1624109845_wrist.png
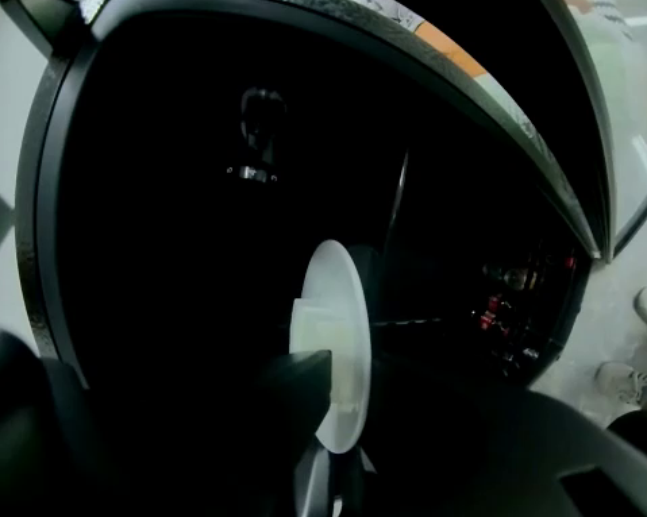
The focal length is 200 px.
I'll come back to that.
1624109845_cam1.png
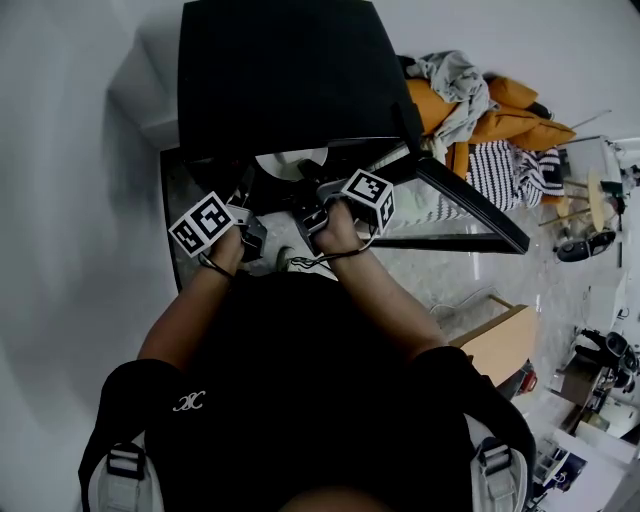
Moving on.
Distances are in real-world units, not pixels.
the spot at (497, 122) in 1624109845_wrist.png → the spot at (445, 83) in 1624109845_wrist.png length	0.046 meters
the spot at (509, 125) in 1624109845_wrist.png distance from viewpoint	0.081 meters
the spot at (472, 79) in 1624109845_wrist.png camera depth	0.067 meters
